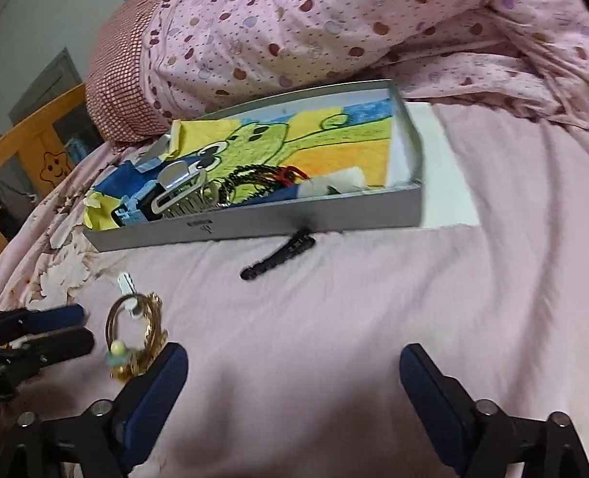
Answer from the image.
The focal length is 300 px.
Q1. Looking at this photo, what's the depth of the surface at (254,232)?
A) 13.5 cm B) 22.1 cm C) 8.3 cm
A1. B

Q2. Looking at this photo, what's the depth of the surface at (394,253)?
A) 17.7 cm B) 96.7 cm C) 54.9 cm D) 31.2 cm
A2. A

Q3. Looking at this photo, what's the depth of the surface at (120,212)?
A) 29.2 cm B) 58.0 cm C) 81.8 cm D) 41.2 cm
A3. A

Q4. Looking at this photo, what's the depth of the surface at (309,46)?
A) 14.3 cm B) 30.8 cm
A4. B

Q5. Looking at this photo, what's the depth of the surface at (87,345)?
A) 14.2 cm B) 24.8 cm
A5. A

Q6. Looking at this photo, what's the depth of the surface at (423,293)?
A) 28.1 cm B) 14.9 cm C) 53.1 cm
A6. B

